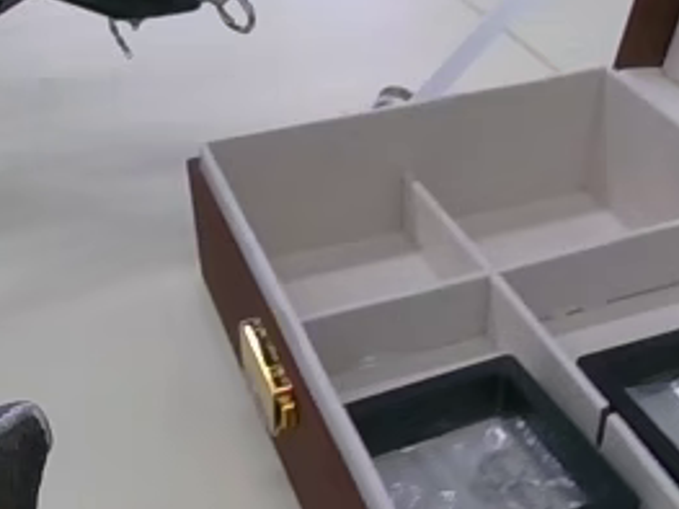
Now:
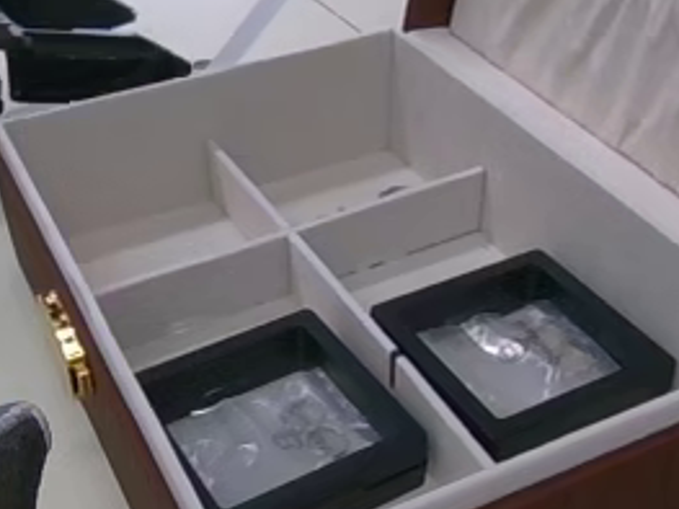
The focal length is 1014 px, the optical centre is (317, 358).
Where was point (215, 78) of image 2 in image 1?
[419, 110]
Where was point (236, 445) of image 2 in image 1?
[433, 492]
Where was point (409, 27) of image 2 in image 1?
[620, 65]
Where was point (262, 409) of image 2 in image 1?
[458, 455]
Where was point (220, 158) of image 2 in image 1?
[417, 190]
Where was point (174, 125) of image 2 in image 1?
[374, 153]
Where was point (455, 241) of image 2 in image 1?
[660, 292]
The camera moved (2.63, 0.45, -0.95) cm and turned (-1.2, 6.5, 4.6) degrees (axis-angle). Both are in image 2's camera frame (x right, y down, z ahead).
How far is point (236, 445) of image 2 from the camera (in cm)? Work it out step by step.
Match in image 1: (433, 492)
Lens distortion: small
Without the rotation = (433, 492) rotated by (1.2, -6.5, -4.6) degrees = (327, 465)
Shift in x = 327 - 236 = 91 px
Pixels from centre = 327 - 317 = 10 px
Depth = (focal length * move right - pixels from centre * move ahead) / shift = (1014 * 2.63 - 10 * (-0.95)) / 91 = (2666.82 - (-9.5)) / 91 = 2676.32 / 91 = 29.4 cm
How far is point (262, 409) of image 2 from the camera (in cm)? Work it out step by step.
Match in image 1: (458, 455)
Lens distortion: small
Without the rotation = (458, 455) rotated by (1.2, -6.5, -4.6) degrees = (348, 426)
Shift in x = 348 - 262 = 86 px
Pixels from centre = 348 - 317 = 31 px
Depth = (focal length * move right - pixels from centre * move ahead) / shift = (1014 * 2.63 - 31 * (-0.95)) / 86 = (2666.82 - (-29.45)) / 86 = 2696.27 / 86 = 31.4 cm
